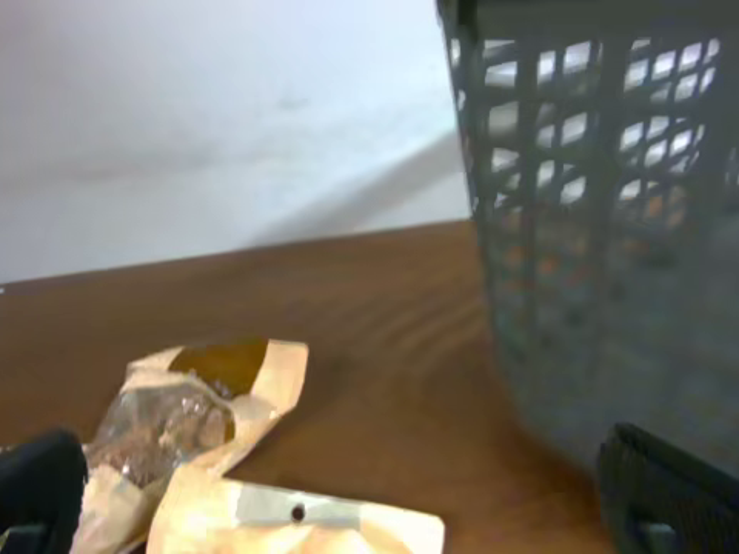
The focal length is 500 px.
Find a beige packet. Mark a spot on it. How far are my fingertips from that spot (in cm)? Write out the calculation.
Where the fingertips would meet: pixel (349, 455), depth ≈ 9.5 cm
Beige packet: pixel (219, 514), depth ≈ 26.5 cm
Ahead = object depth - fingertip depth = 26.5 - 9.5 = 17.0 cm
Right of the fingertips ≈ -7.1 cm
Down from the fingertips ≈ 9.2 cm
Distance = √(ahead² + right² + down²) = √(17.0² + (-7.1)² + 9.2²) = 20.6 cm
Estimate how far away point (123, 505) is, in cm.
27.1
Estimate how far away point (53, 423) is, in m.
0.397
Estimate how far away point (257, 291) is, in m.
0.542
